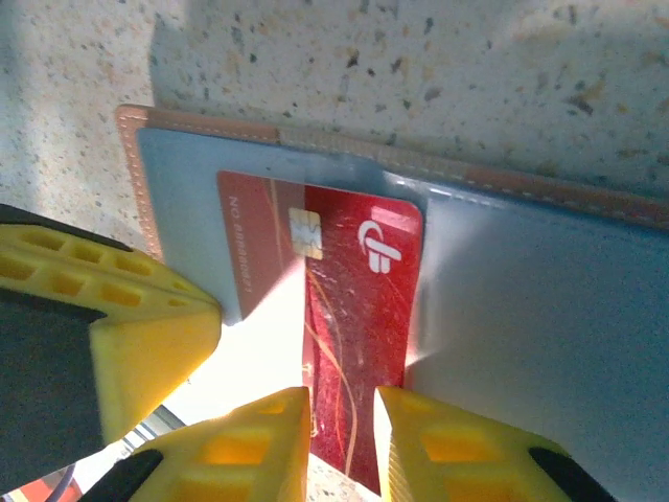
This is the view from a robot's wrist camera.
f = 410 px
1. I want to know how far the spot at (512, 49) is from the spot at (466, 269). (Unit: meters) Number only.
0.037
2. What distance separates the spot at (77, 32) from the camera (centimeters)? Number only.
12.5
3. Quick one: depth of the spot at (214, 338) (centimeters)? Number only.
12.1
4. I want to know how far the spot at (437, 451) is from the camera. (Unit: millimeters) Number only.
71
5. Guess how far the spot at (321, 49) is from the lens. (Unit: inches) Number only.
3.1
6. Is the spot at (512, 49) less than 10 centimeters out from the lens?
yes
